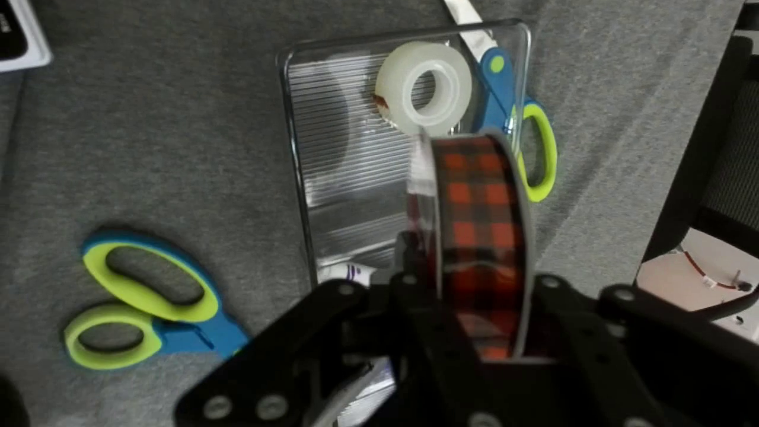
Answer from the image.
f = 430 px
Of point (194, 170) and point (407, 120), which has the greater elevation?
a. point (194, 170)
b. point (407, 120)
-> b.
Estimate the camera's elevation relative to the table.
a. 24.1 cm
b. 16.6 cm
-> a.
